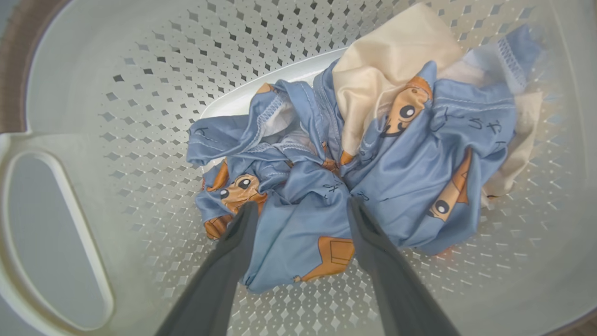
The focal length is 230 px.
From the viewpoint of this photo, pixel (x=148, y=99) is 0.15 m away.
Pixel (x=187, y=57) lies at roughly 0.15 m from the camera.
In this photo, of pixel (x=166, y=94) and pixel (x=471, y=73), the more distant one is pixel (x=166, y=94).
The camera sees pixel (x=463, y=21) at a depth of 0.14 m.
The camera is separated from pixel (x=253, y=182) by 0.13 m.
The photo places pixel (x=463, y=285) at a depth of 0.13 m.
